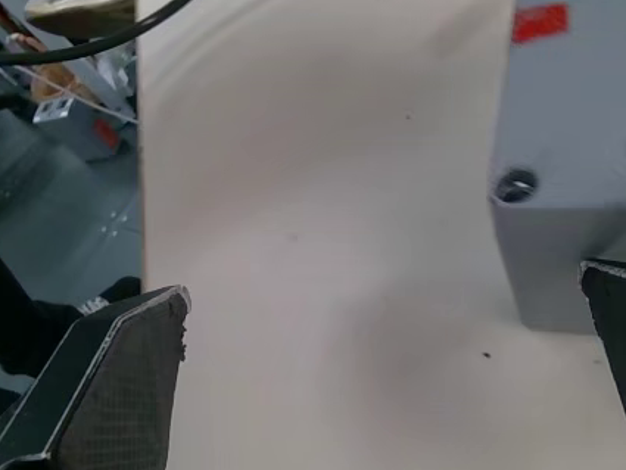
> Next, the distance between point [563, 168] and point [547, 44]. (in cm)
3.1 centimeters
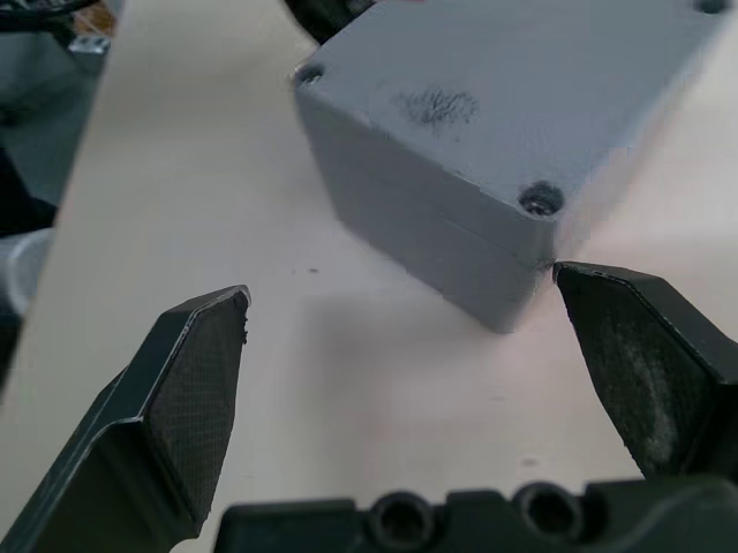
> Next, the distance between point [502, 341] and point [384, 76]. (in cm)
7.4 centimeters
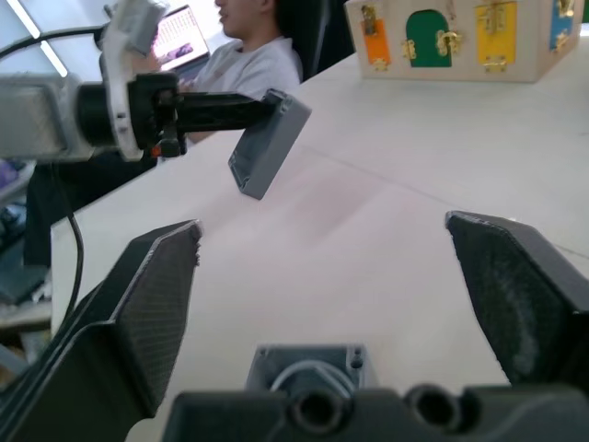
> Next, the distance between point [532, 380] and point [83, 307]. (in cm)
8.3 centimeters
